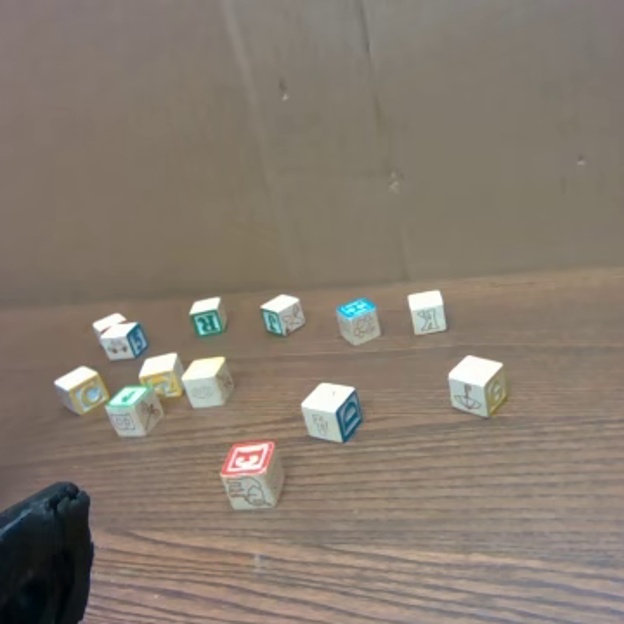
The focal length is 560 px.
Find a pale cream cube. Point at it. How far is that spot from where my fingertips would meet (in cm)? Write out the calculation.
Where the fingertips would meet: at (381, 516), depth ≈ 9.5 cm
Pale cream cube: at (82, 390), depth ≈ 50.5 cm
Ahead = object depth − fingertip depth = 50.5 − 9.5 = 41.0 cm
Right of the fingertips ≈ -27.1 cm
Down from the fingertips ≈ 3.8 cm
Distance = √(ahead² + right² + down²) = √(41.0² + (-27.1)² + 3.8²) = 49.3 cm
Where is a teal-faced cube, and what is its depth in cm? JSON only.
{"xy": [208, 312], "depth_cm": 59.9}
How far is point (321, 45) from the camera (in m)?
0.56
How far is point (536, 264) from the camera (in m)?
0.61
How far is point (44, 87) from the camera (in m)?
0.67
